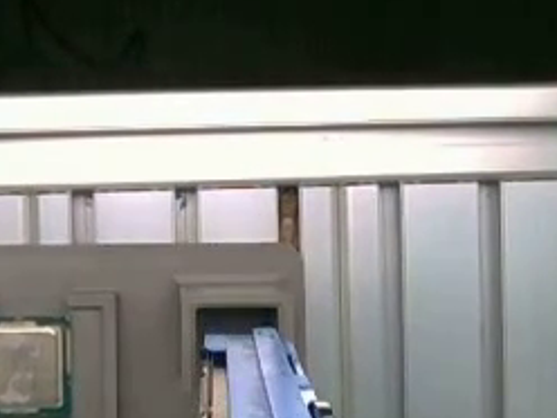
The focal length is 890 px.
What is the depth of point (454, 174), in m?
0.35
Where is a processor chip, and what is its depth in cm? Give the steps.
Location: (16, 353)
Edge pixels: (20, 320), (20, 416)
Apparent size = 416 - 320 = 96 px
Physical size ≈ 3.5 cm
Depth = focal length × physical size / apparent size = 890 × 3.5 / 96 = 32.4 cm
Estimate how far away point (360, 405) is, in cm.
35.0
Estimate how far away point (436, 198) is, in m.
0.35
